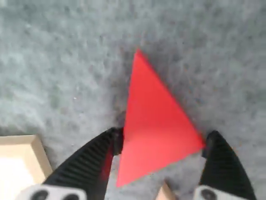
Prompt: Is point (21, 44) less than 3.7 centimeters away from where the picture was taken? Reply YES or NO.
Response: NO.

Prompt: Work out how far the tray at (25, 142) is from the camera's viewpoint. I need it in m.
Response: 0.113 meters.

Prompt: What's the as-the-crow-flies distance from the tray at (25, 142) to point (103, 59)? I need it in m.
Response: 0.070 meters.

